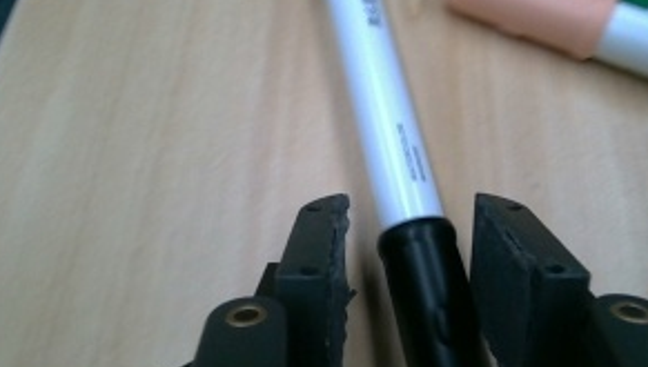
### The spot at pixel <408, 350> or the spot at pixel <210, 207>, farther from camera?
The spot at pixel <210, 207>

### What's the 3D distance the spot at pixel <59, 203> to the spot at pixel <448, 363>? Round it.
Roughly 11 centimetres

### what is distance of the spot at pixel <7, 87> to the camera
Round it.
Roughly 15 centimetres

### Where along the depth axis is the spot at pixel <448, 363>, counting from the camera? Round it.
Roughly 8 centimetres

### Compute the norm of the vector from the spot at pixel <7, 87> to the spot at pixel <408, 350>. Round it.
Roughly 14 centimetres

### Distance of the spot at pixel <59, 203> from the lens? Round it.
Roughly 13 centimetres

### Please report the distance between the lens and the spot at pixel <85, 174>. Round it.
Roughly 13 centimetres

